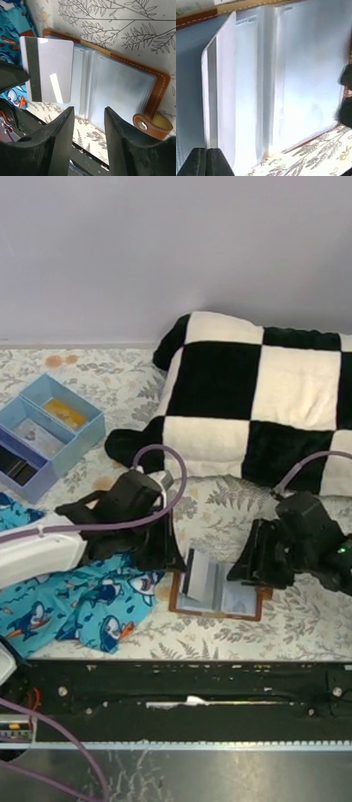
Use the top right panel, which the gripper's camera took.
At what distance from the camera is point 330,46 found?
0.236 metres

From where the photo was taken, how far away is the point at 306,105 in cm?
24.1

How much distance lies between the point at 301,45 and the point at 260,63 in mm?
28

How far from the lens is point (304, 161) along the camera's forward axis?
0.282 metres

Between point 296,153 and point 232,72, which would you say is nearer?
point 232,72

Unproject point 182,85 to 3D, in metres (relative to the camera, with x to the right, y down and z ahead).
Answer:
(-0.038, -0.001, 0.173)

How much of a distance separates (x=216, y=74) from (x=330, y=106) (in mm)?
117

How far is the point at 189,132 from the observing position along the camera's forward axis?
0.609 feet

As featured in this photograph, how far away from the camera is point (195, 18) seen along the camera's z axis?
174 mm

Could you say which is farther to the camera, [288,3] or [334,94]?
[334,94]

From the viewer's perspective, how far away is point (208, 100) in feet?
0.513

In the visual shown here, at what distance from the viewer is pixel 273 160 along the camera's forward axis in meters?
0.257

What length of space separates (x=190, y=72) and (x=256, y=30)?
0.140 ft

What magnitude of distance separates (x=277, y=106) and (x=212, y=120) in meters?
0.065

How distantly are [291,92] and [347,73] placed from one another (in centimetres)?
3.4

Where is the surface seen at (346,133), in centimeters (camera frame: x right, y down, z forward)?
(6.3, 3.6, 30.5)

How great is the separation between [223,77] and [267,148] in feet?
0.255

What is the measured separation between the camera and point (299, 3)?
0.676 feet

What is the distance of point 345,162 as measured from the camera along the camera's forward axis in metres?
0.322

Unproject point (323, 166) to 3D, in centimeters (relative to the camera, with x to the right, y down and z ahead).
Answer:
(4.5, 6.2, 30.3)
